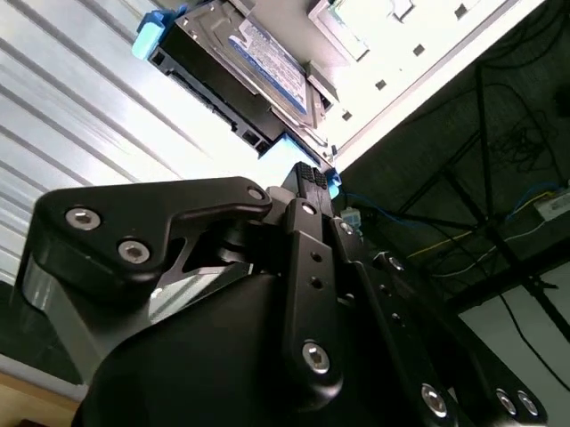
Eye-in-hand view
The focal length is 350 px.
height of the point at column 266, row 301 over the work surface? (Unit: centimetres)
Its height is 26.6cm.

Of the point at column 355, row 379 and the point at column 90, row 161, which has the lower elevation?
The point at column 90, row 161 is lower.

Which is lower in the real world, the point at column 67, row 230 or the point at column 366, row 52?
The point at column 366, row 52 is lower.

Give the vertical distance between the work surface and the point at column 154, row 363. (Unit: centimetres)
It's 28.9cm up.

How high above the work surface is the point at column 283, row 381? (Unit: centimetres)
Its height is 28.8cm.

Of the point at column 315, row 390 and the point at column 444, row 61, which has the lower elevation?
The point at column 444, row 61 is lower.

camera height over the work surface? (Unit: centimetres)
The camera is at 32.2cm.

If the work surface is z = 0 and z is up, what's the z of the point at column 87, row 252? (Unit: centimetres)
It's 27.2cm up.

